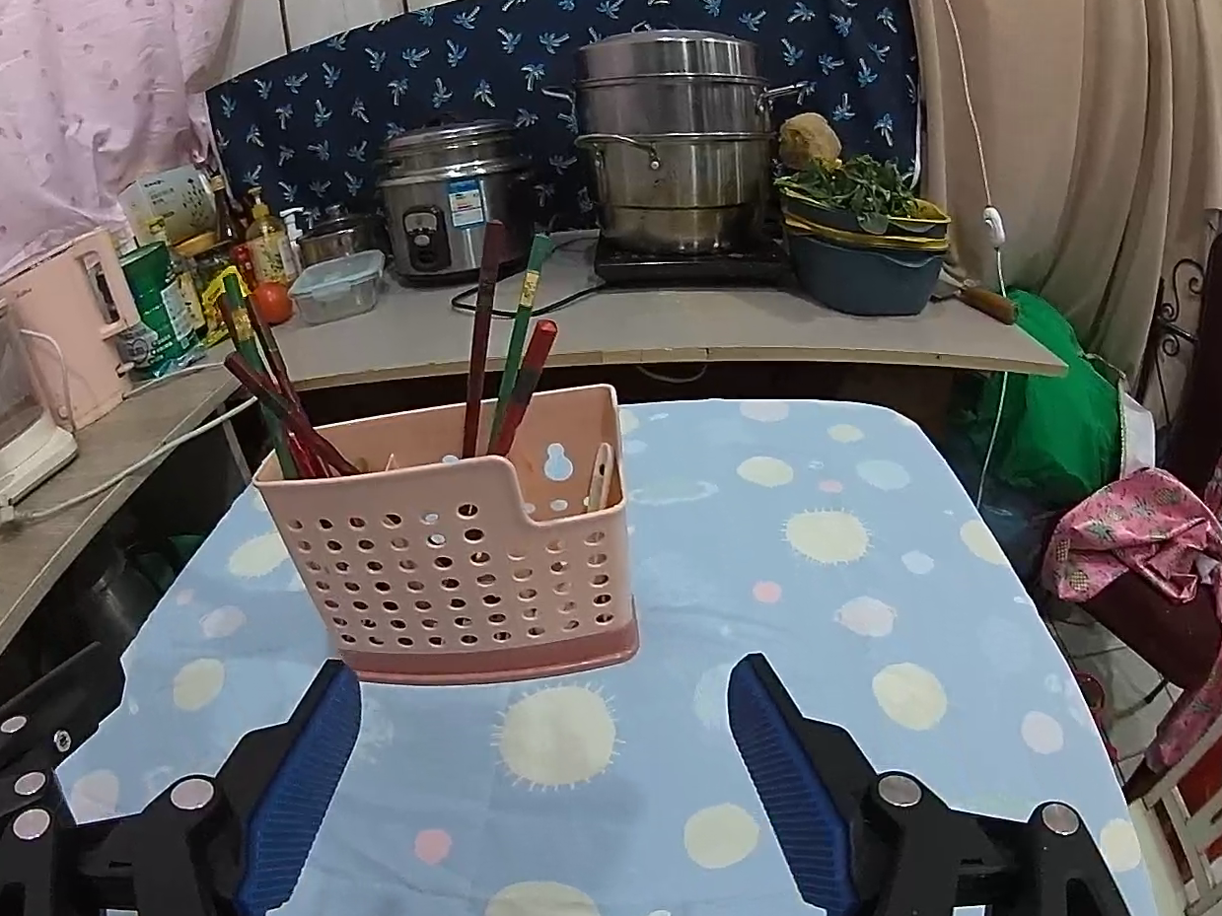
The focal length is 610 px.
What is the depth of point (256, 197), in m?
0.946
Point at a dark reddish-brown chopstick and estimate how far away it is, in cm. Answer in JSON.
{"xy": [542, 333], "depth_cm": 22.1}
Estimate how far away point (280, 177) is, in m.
1.108
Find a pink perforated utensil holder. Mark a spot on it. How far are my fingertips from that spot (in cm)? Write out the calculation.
Where the fingertips would meet: at (549, 682), depth ≈ 12.9 cm
Pink perforated utensil holder: at (444, 569), depth ≈ 30.4 cm
Ahead = object depth - fingertip depth = 30.4 - 12.9 = 17.5 cm
Right of the fingertips ≈ -5.2 cm
Down from the fingertips ≈ -0.9 cm
Total distance = √(ahead² + right² + down²) = √(17.5² + (-5.2)² + (-0.9)²) = 18.3 cm
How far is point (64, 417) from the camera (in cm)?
62.2
